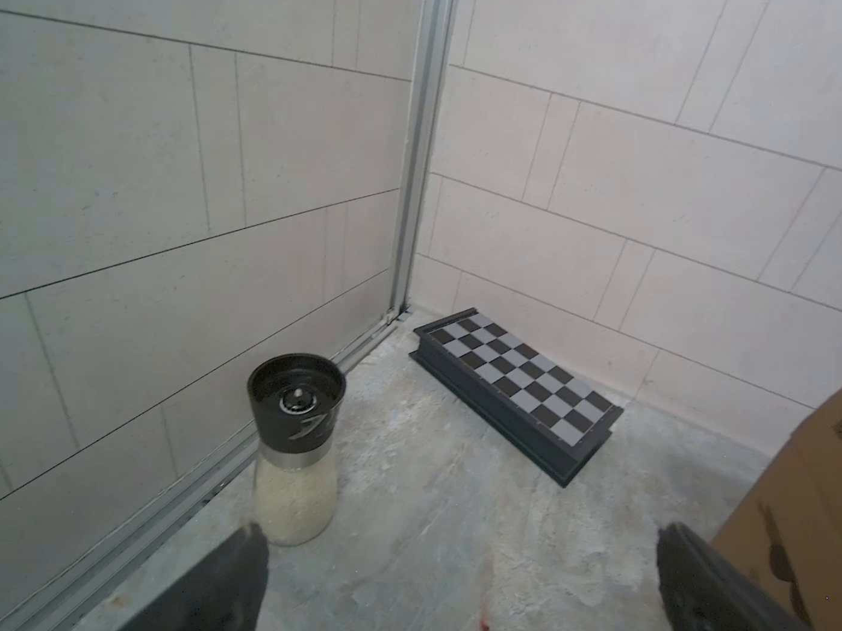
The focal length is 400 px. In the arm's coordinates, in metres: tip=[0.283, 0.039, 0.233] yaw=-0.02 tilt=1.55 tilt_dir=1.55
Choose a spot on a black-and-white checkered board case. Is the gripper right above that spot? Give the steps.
Black-and-white checkered board case: pixel (542, 407)
Where the gripper would land: below the picture
Gap right in the picture: about 0.139 m
Gap up in the picture: about 0.297 m
Picture right, in the arm's axes = (cos(yaw), sin(yaw)) = (cos(-0.02), sin(-0.02)) = (1.000, -0.020)
Picture up, in the arm's axes = (-sin(yaw), cos(yaw)) = (0.020, 1.000)
Move = gap right * picture right + gap up * picture up = 0.139 * (1.000, -0.020) + 0.297 * (0.020, 1.000) = (0.145, 0.294) m
Target = tip + move = (0.283, 0.039) + (0.145, 0.294) = (0.428, 0.333) m
Length of the move = sqrt(0.145^2 + 0.294^2) = 0.328 m
Lined up (within 0.02 m)? 0.328 >= 0.02, so no
